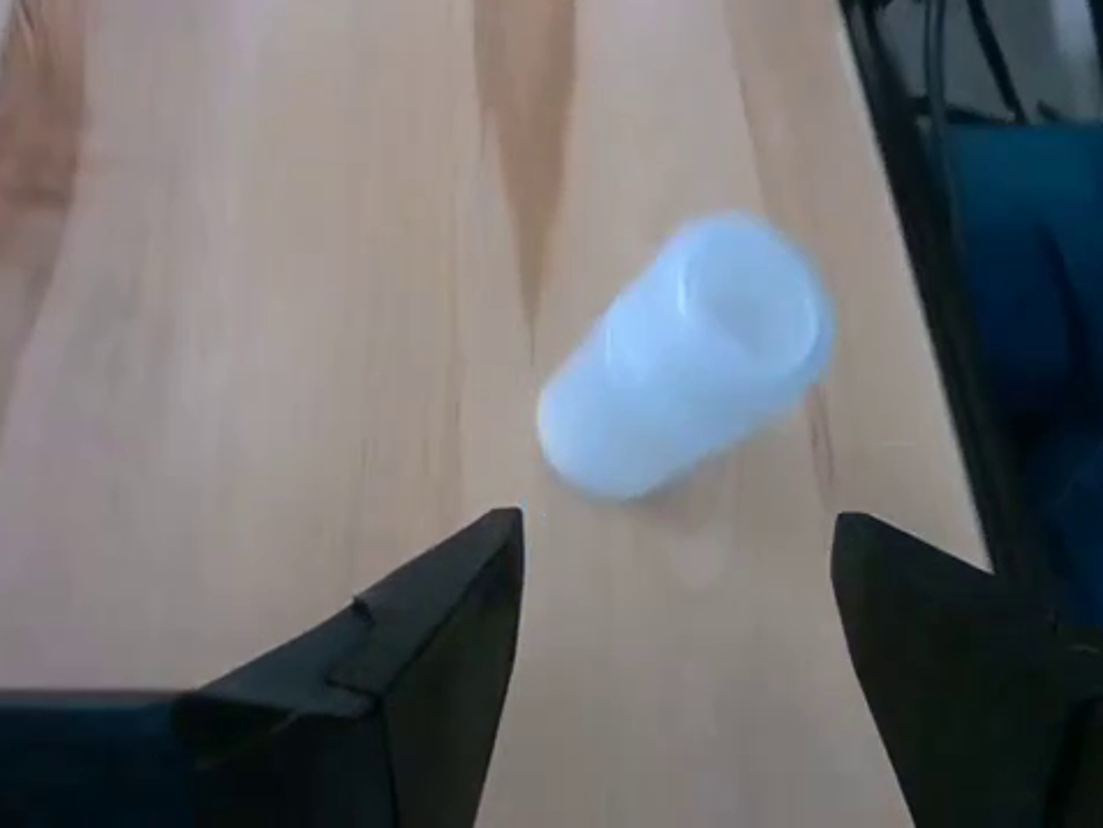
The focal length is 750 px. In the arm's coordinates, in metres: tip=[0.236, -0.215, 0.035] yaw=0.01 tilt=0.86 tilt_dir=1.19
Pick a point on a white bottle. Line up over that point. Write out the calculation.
White bottle: pixel (685, 361)
Going straight down, the gripper lands at: (572, 610)
Gap right in the image ≈ -0.004 m
Gap up in the image ≈ 0.027 m
Image right, in the arm's axes = (cos(yaw), sin(yaw)) = (cos(0.01), sin(0.01)) = (1.000, 0.010)
Image up, in the arm's axes = (-sin(yaw), cos(yaw)) = (-0.010, 1.000)
Move = gap right · image right + gap up · image up = -0.004 · (1.000, 0.010) + 0.027 · (-0.010, 1.000) = (-0.004, 0.027) m
Goal = tip + move = (0.236, -0.215) + (-0.004, 0.027) = (0.232, -0.188) m
Distance to move = √((-0.004)² + 0.027²) = 0.027 m
Lined up before moving (within 0.02 m)? 0.027 ≥ 0.02, so no
